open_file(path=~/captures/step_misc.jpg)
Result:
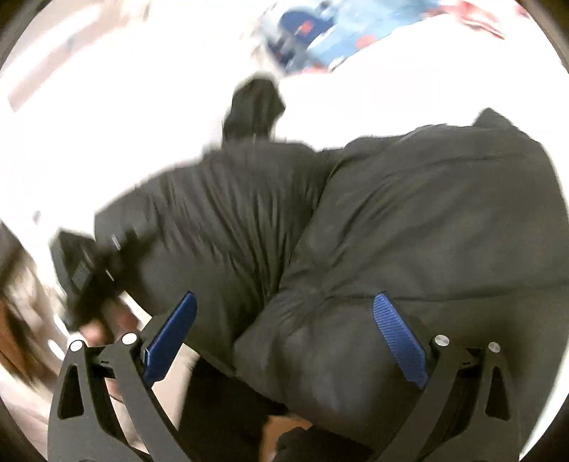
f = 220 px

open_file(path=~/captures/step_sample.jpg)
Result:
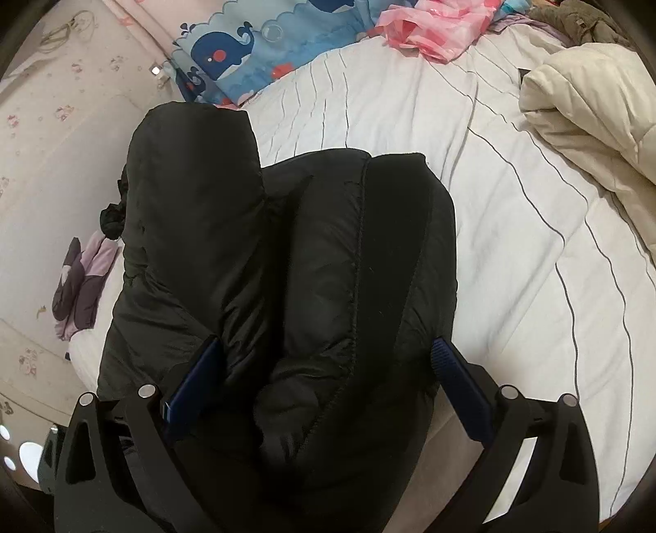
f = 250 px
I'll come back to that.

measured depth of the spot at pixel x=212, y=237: 10.7 cm
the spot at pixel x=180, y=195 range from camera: 10.3 cm
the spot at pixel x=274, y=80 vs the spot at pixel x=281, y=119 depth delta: 24.8 cm
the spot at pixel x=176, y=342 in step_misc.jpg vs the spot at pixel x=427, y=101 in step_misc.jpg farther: The spot at pixel x=427, y=101 in step_misc.jpg
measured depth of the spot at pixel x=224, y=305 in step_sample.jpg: 10.8 cm
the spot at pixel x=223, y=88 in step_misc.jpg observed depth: 122.6 cm
